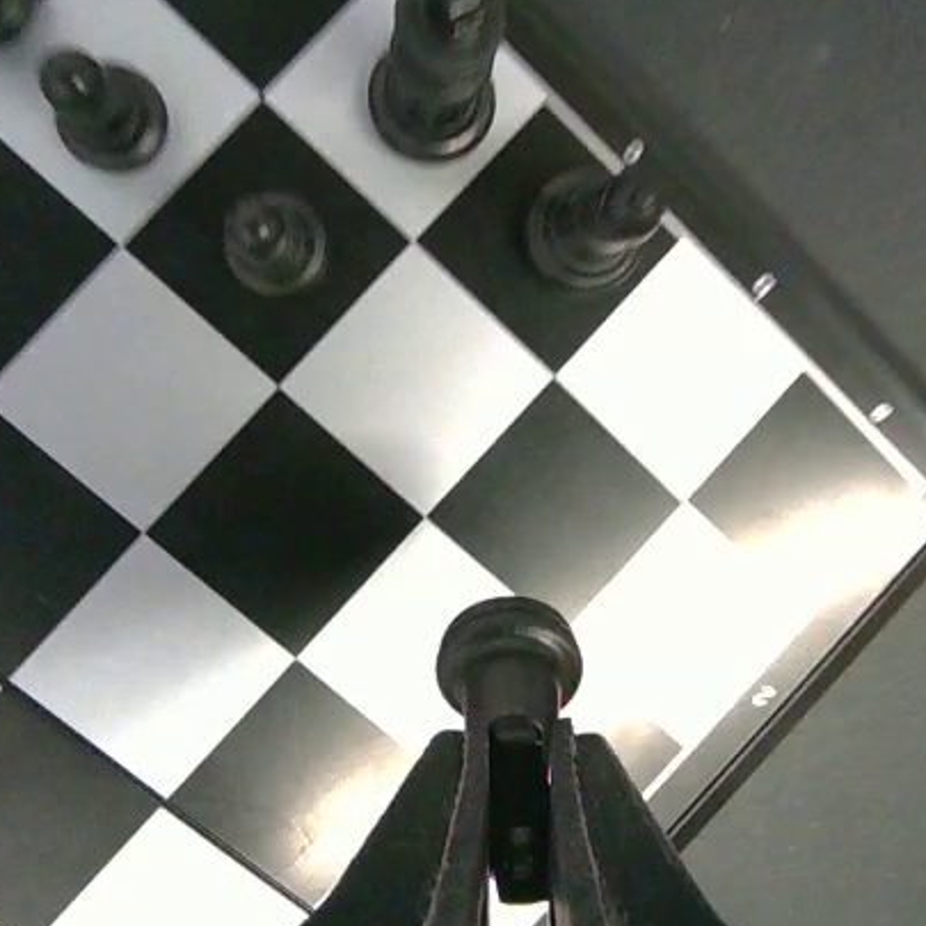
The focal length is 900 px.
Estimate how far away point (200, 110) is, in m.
0.136
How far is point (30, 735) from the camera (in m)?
0.142
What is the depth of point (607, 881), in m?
0.061
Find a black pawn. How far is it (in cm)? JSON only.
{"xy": [110, 108], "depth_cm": 12.2}
